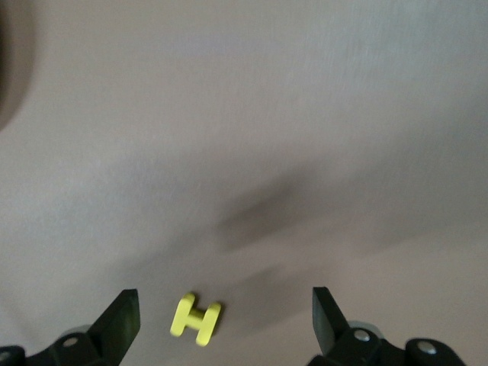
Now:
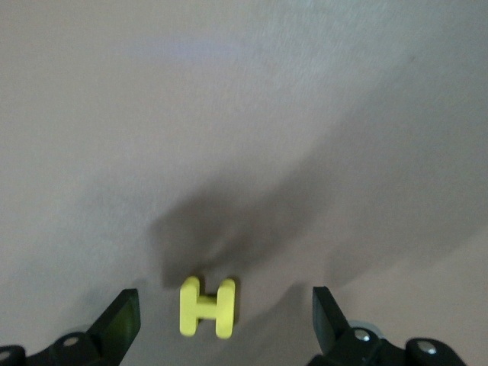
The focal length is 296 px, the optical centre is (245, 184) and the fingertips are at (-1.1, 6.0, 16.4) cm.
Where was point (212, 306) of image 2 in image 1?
[200, 320]
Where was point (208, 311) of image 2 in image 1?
[196, 323]
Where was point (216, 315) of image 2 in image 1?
[201, 327]
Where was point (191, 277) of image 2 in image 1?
[189, 294]
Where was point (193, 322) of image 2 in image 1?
[182, 327]
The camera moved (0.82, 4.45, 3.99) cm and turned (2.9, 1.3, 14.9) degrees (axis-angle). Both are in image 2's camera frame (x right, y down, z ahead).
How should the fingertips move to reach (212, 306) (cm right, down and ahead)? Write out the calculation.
In image 1: (200, 320)
Lens distortion: small
Without the rotation = (200, 320) rotated by (-2.9, -1.3, -14.9) degrees = (231, 347)
Parallax in y = 347 - 306 = 41 px
Pixels from centre = 347 - 184 = 163 px
Depth = (focal length × move down - pixels from centre × move ahead) / parallax = (296 × 4.45 - 163 × 3.99) / 41 = (1317.2 - 650.37) / 41 = 666.83 / 41 = 16.3 cm
Right of the camera = (x - centre x) × depth / focal length = (212 - 245) × 16.3 / 296 = -1.8 cm
Down from the camera = (y - centre y) × depth / focal length = (306 - 184) × 16.3 / 296 = 6.7 cm
Offset = (right, down, depth) - fingertips = (-1.8, 6.7, 16.3) - (-1.1, 6.0, 16.4) = (-0.7, 0.7, -0.1) cm
Between the fingers? yes
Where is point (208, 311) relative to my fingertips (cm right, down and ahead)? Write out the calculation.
In image 1: (196, 323)
Lens distortion: small
Without the rotation = (196, 323) rotated by (-2.9, -1.3, -14.9) degrees = (228, 351)
Parallax in y = 351 - 311 = 40 px
Pixels from centre = 351 - 184 = 167 px
Depth = (focal length × move down - pixels from centre × move ahead) / parallax = (296 × 4.45 - 167 × 3.99) / 40 = (1317.2 - 666.33) / 40 = 650.87 / 40 = 16.3 cm
Right of the camera = (x - centre x) × depth / focal length = (208 - 245) × 16.3 / 296 = -2.0 cm
Down from the camera = (y - centre y) × depth / focal length = (311 - 184) × 16.3 / 296 = 7.0 cm
Offset = (right, down, depth) - fingertips = (-2.0, 7.0, 16.3) - (-1.1, 6.0, 16.4) = (-0.9, 1.0, -0.1) cm
Between the fingers? maybe
